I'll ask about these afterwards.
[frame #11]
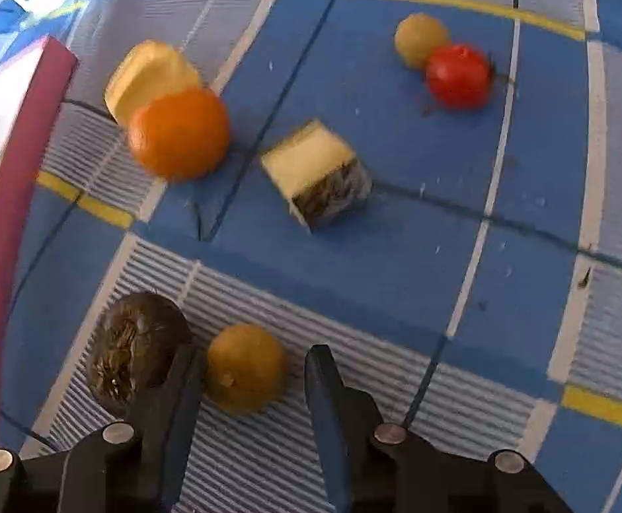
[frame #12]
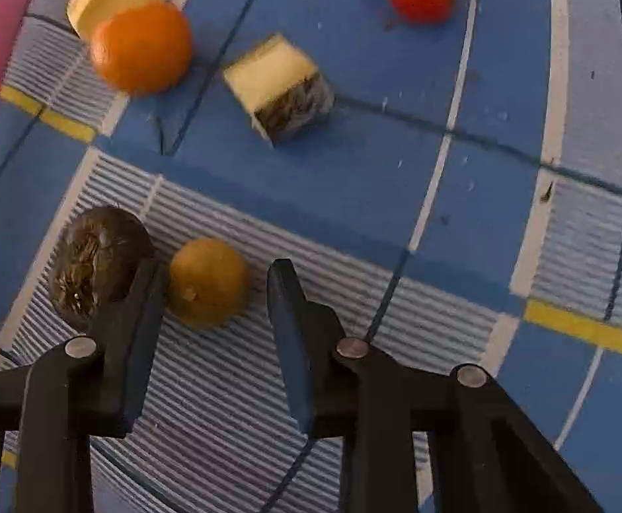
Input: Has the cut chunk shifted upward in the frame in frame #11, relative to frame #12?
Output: No
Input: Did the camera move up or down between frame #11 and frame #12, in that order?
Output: Down
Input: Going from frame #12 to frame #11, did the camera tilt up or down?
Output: Up
